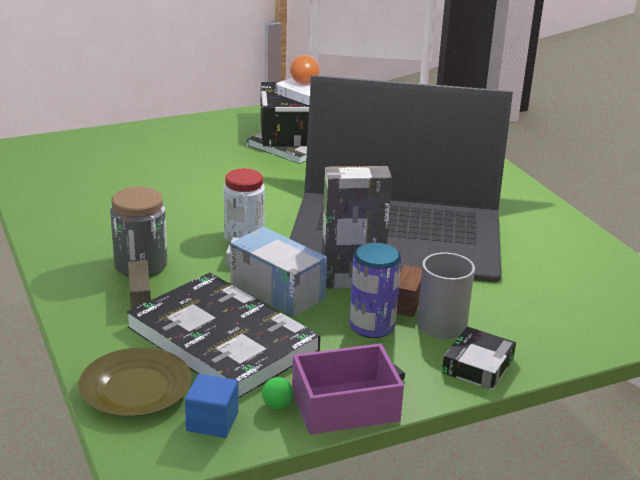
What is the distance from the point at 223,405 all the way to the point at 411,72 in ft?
13.042

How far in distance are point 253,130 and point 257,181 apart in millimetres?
480

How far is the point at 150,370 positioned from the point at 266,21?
3.150 meters

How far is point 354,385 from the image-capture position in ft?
4.372

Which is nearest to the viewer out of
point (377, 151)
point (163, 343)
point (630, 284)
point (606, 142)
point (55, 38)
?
point (163, 343)

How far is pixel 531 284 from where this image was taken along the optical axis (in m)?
1.575

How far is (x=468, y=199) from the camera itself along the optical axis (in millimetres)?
1762

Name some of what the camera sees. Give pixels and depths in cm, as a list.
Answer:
- can (374, 290): 139.0 cm
- bin (346, 377): 133.1 cm

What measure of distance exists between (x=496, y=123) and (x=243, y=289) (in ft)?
1.732

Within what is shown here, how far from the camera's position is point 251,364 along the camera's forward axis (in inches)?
52.19

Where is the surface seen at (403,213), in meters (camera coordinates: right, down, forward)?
(0.143, -0.045, 1.738)

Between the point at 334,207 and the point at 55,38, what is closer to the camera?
the point at 334,207

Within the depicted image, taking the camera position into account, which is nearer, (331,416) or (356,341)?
(331,416)

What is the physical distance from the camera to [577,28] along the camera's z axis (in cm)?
575.9

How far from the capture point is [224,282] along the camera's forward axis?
1499mm

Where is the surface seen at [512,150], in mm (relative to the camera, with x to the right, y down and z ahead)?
(805, -374, 4250)

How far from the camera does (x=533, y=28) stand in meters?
4.432

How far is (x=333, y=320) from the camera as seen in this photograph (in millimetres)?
1469
